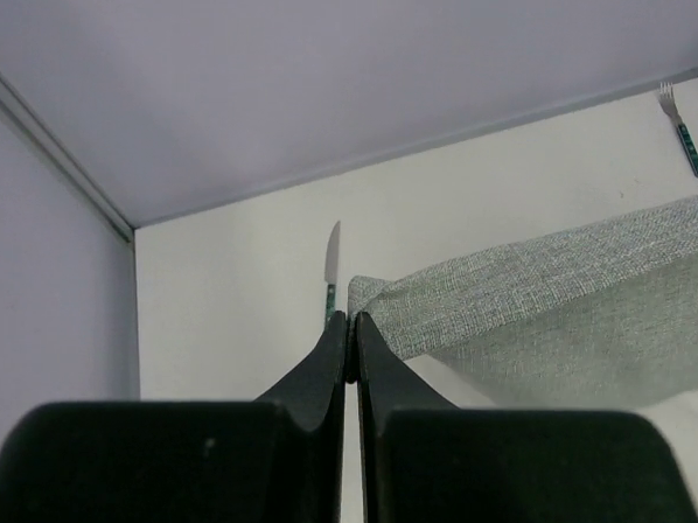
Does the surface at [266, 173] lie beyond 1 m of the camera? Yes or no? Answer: No
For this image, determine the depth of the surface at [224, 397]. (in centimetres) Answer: ~63.4 cm
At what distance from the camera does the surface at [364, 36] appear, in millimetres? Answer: ~624 mm
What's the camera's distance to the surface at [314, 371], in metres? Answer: ~0.094 m
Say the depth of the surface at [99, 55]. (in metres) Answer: ~0.550 m
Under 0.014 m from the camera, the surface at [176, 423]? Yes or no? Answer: No
